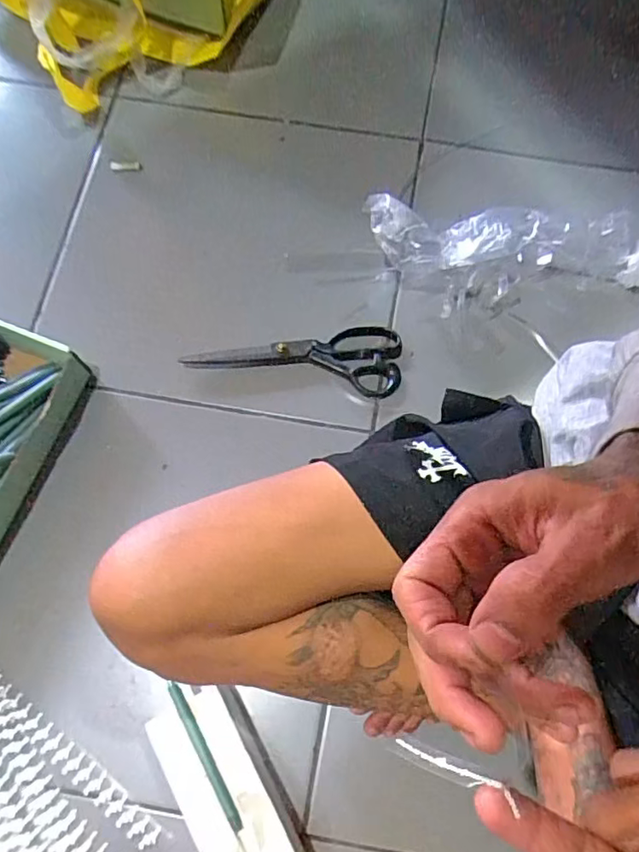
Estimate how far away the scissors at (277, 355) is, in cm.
65.0
